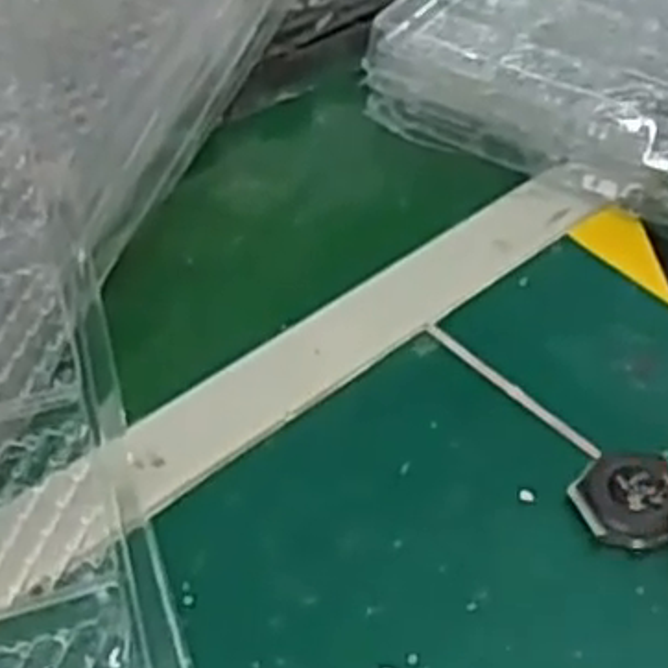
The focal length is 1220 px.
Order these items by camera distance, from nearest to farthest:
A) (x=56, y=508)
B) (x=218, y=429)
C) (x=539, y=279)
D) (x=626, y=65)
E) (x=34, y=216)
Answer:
(x=56, y=508) < (x=34, y=216) < (x=218, y=429) < (x=539, y=279) < (x=626, y=65)

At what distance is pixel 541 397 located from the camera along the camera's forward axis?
55.7 cm

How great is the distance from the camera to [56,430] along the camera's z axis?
1.424 feet

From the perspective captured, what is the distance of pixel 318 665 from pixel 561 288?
23.8cm

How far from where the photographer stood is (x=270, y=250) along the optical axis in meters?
0.768

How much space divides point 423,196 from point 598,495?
0.260 metres

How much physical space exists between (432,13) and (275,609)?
1.239 feet

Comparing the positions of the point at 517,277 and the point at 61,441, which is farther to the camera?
the point at 517,277

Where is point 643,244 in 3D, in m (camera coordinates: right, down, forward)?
(0.162, -0.047, 0.627)

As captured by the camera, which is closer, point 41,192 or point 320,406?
point 41,192

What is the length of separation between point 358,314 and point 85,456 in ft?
0.620

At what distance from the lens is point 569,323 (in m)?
0.590

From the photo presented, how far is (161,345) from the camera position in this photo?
67.9 centimetres

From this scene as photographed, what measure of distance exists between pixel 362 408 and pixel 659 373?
0.143 metres

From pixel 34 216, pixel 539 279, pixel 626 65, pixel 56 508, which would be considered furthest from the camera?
pixel 626 65

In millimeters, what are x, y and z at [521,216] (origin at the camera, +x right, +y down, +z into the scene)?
(100, -63, 644)

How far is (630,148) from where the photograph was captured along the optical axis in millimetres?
633

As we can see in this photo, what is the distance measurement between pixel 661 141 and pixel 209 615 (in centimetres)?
33.9

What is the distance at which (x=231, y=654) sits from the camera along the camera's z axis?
459mm

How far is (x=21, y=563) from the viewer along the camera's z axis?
1.351 feet

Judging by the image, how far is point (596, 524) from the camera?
1.630 ft

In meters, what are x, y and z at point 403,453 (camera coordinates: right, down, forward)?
(0.030, 0.051, 0.529)

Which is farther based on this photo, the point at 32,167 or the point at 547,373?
the point at 547,373
